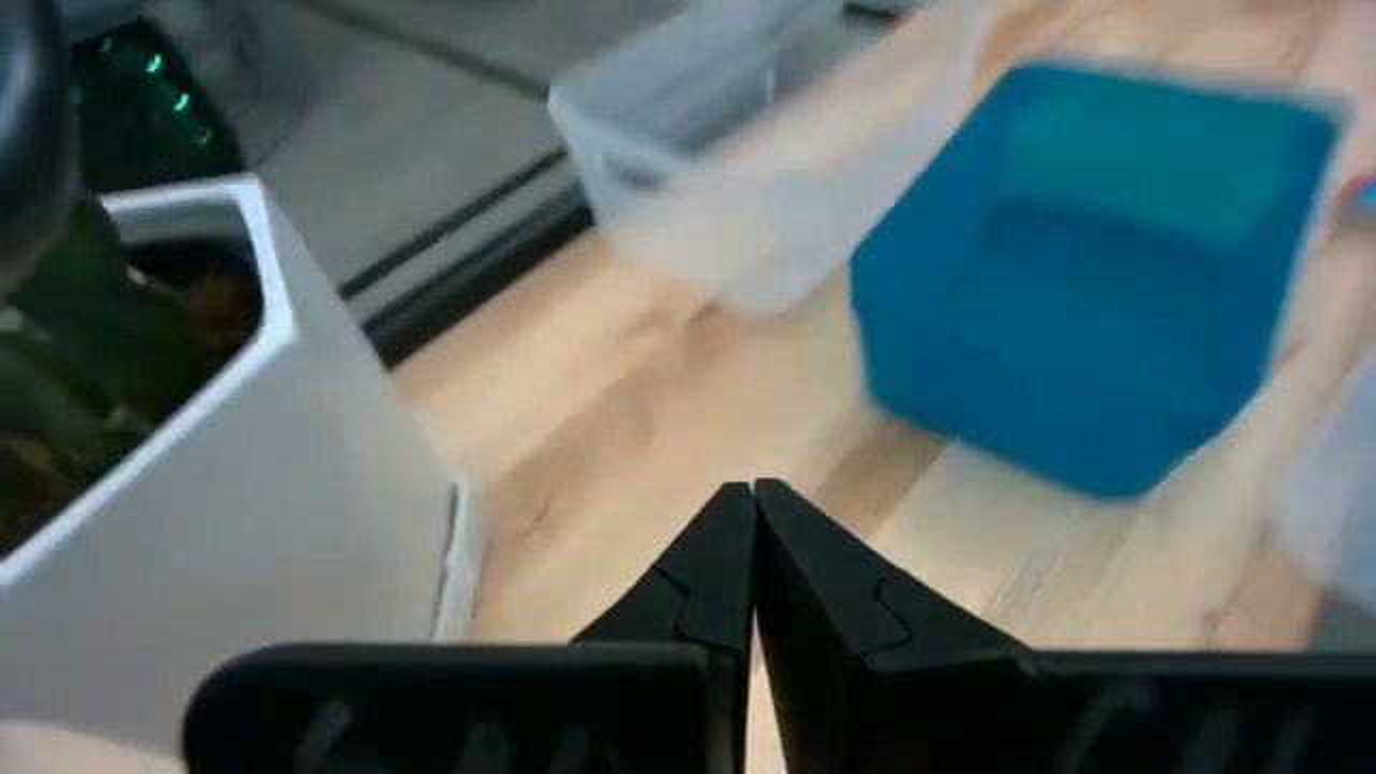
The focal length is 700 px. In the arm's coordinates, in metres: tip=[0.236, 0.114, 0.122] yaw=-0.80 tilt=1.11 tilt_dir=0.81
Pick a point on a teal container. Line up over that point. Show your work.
Teal container: at (1097, 256)
Where the gripper would land: (769, 765)
Gap right in the picture: about 0.172 m
Gap up in the picture: about 0.211 m
Picture right, in the arm's axes = (cos(yaw), sin(yaw)) = (cos(-0.80), sin(-0.80)) = (0.697, -0.717)
Picture up, in the arm's axes = (-sin(yaw), cos(yaw)) = (0.717, 0.697)
Move = gap right * picture right + gap up * picture up = 0.172 * (0.697, -0.717) + 0.211 * (0.717, 0.697) = (0.271, 0.024) m
New position = tip + move = (0.236, 0.114) + (0.271, 0.024) = (0.507, 0.138) m
Length of the move = sqrt(0.271^2 + 0.024^2) = 0.272 m
Lined up already (within 0.02 m)? 0.272 >= 0.02, so no
